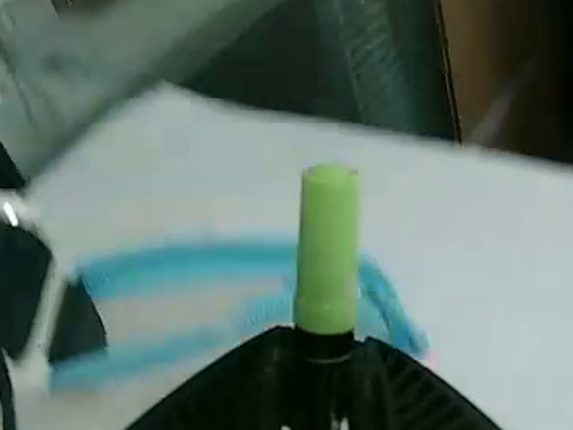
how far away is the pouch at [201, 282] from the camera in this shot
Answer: Close to 54.6 cm.
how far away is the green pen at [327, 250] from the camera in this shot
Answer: Close to 12.2 cm.
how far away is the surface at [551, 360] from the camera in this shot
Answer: Close to 40.2 cm.
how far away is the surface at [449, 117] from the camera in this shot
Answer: Close to 140.1 cm.
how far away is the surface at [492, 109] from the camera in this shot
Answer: Close to 148.3 cm.
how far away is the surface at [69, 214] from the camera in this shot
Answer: Close to 67.8 cm.
